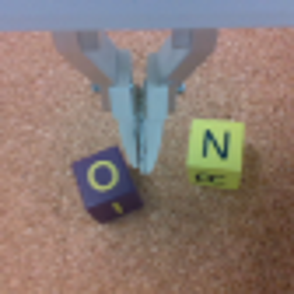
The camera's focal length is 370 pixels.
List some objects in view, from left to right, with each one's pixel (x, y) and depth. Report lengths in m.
purple letter cube: [106, 187]; 0.233 m
yellow letter cube: [215, 148]; 0.235 m

